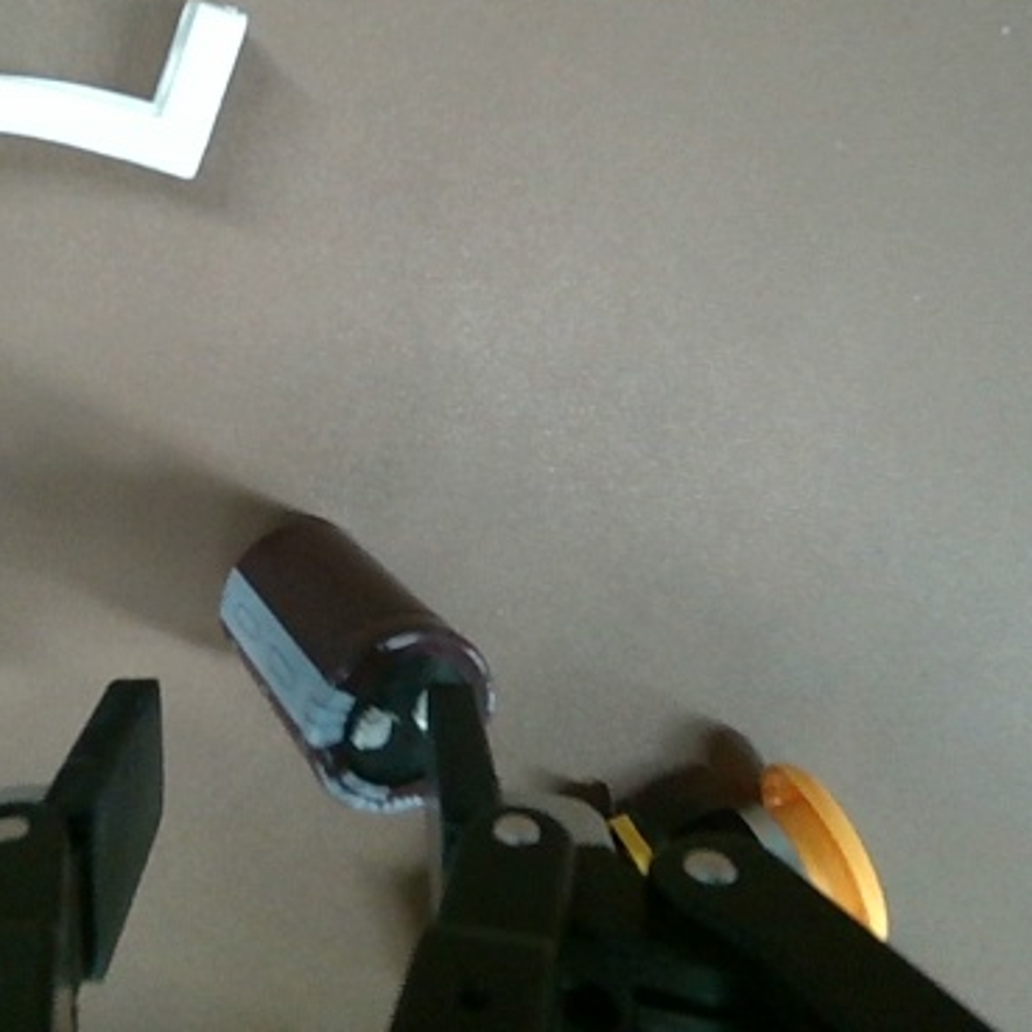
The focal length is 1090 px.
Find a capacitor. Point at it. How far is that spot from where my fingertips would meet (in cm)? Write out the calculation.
Where the fingertips would meet: at (290, 782), depth ≈ 16.4 cm
Capacitor: at (345, 653), depth ≈ 15.9 cm
Ahead = object depth − fingertip depth = 15.9 − 16.4 = -0.5 cm
Right of the fingertips ≈ 0.8 cm
Down from the fingertips ≈ -2.1 cm
Distance = √(ahead² + right² + down²) = √((-0.5)² + 0.8² + (-2.1)²) = 2.3 cm
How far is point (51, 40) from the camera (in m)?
0.171
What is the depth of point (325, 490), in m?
0.197
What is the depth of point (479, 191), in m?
0.194
